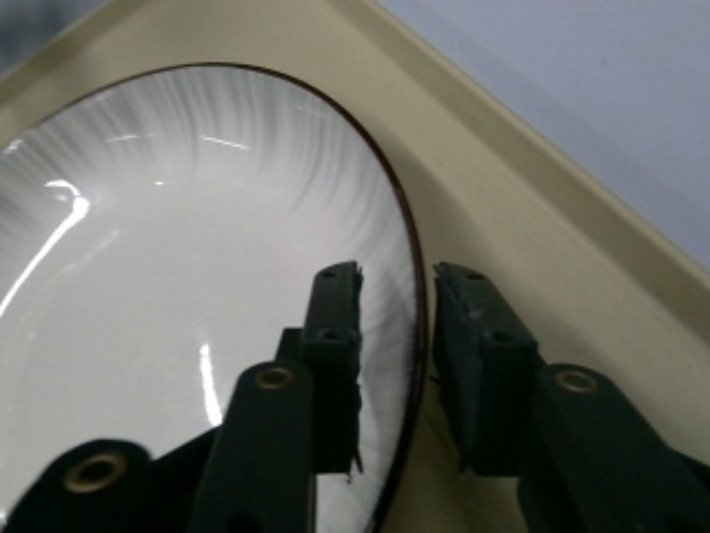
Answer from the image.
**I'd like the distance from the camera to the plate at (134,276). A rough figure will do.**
It's 0.17 m away.

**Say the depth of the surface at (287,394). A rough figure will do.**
0.06 m from the camera.

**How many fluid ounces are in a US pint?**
There are 16 US fluid ounces in a US pint.

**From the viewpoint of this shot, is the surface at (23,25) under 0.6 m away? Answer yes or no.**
yes

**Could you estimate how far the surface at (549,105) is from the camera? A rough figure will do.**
Estimated at 0.15 m.

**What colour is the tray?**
The tray is cream.

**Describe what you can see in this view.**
A shiny white dish with a dark rim sits on a cream-coloured tray. The two black fingers of the gripper are on either side of the dish's edge. A pale, bluish surface is visible beyond the tray.

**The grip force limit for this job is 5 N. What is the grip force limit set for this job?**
5 N.

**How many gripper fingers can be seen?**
Two gripper fingers can be seen.

